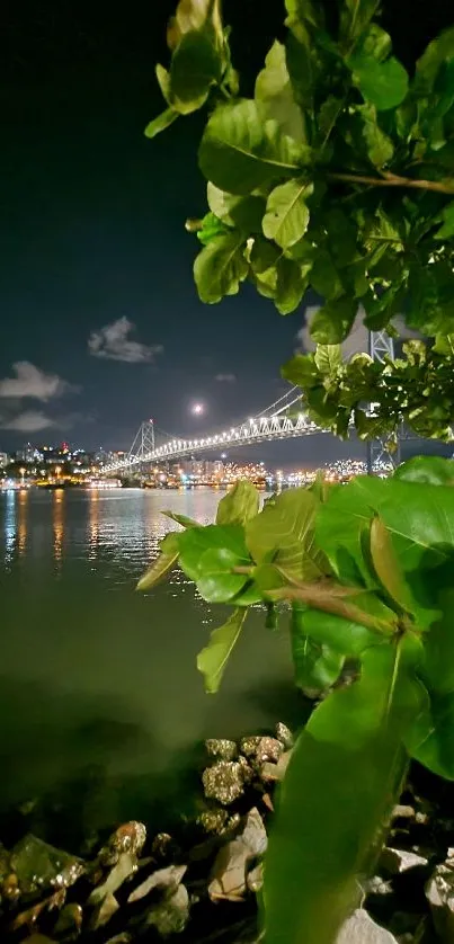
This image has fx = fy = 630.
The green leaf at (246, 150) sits 110.9 cm from the camera.
